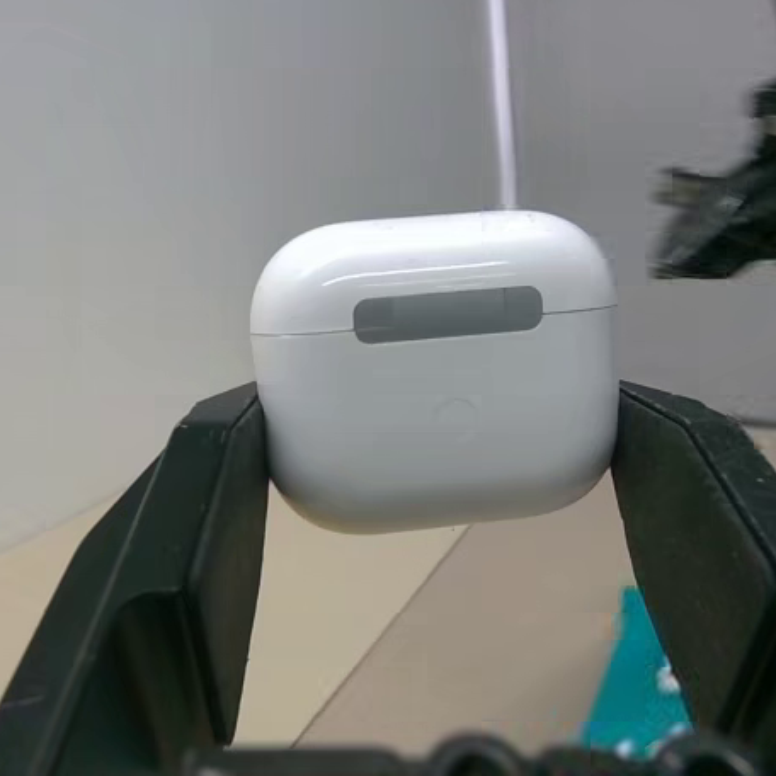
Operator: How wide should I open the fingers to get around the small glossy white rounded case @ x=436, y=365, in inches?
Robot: 1.9 in
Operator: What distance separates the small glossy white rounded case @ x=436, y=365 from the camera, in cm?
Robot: 8.8 cm
